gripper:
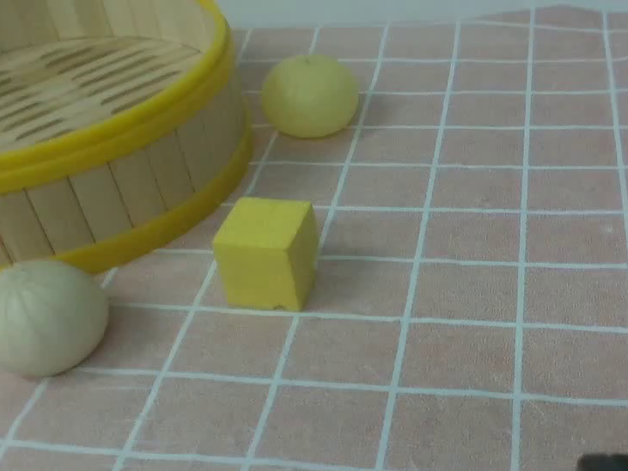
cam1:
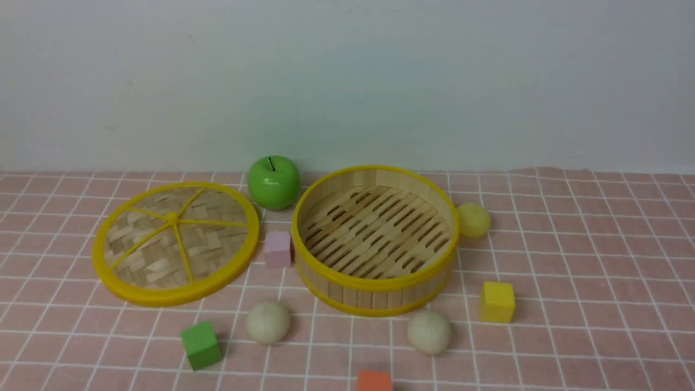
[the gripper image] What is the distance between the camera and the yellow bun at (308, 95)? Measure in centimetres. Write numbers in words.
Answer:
forty-three centimetres
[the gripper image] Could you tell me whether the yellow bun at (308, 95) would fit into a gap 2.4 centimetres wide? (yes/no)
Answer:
no
